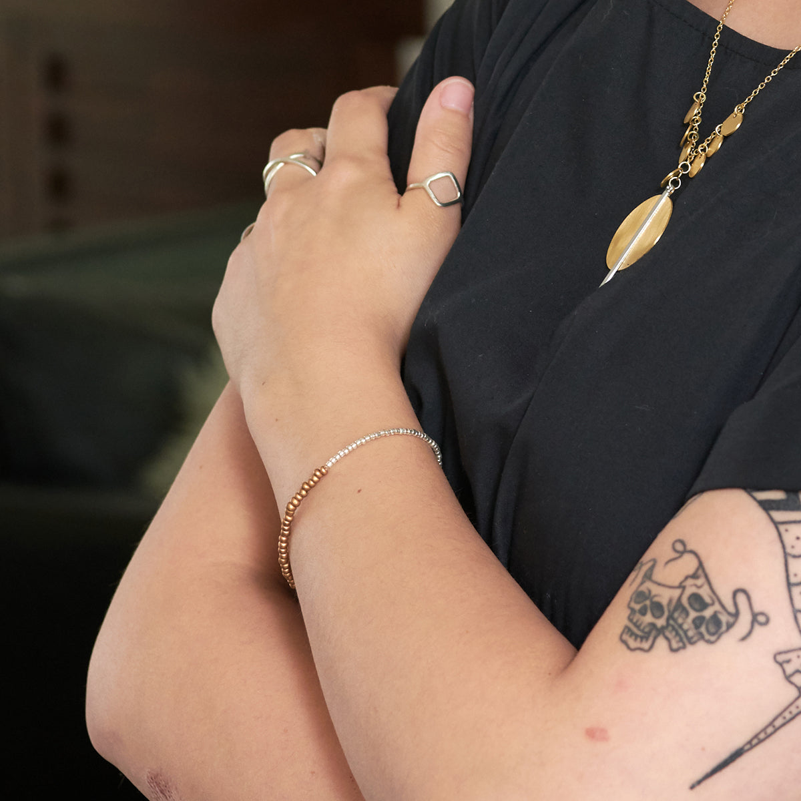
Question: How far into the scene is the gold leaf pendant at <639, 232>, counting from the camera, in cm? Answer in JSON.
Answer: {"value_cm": 51.8}

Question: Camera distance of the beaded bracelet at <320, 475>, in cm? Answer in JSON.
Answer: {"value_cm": 49.6}

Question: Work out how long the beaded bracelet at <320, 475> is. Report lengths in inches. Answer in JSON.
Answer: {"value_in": 2.4}

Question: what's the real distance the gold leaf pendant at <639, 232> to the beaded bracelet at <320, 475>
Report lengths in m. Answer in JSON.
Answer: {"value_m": 0.144}

